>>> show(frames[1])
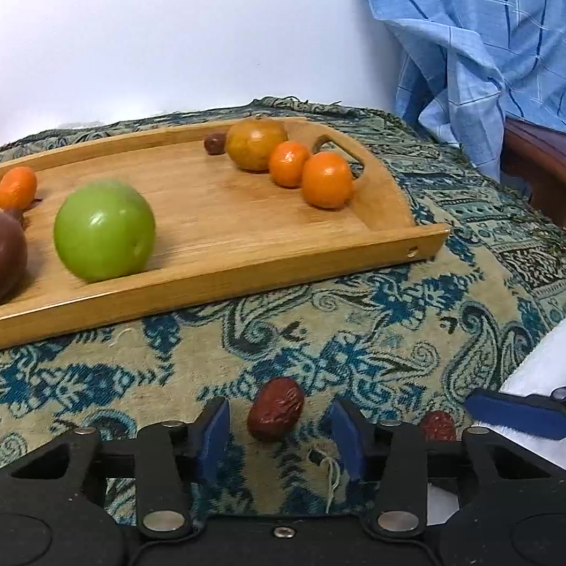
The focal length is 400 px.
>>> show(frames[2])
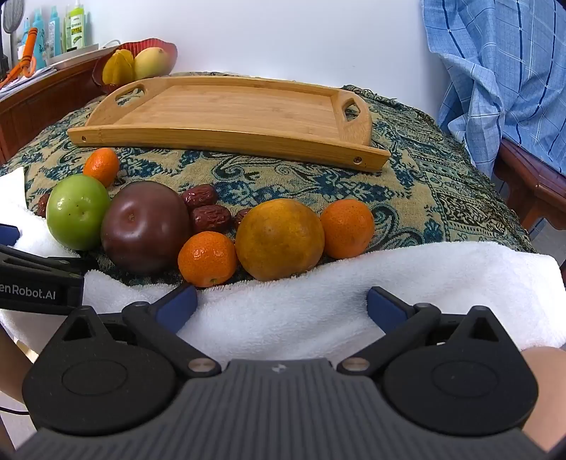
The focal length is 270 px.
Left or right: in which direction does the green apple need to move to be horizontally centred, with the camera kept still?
Right.
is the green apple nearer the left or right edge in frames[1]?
Left.
